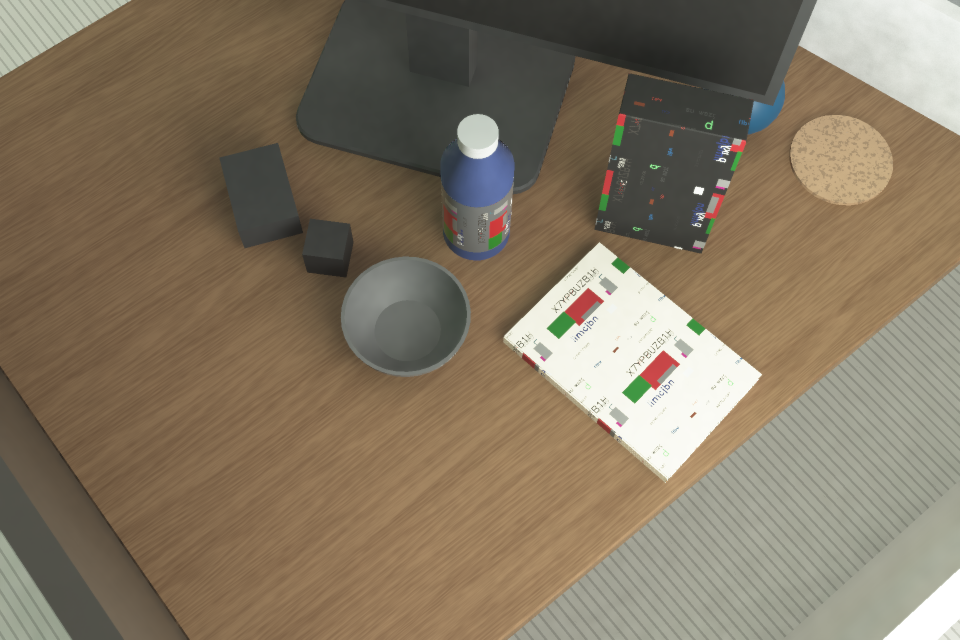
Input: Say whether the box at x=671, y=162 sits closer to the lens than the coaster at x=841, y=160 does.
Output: yes
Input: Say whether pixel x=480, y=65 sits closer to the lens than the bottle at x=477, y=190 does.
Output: no
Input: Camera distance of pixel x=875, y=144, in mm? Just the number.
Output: 1041
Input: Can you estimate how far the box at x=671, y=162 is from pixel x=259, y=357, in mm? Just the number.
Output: 360
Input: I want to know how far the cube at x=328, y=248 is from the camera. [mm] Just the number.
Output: 962
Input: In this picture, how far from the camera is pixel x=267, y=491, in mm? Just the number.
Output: 916
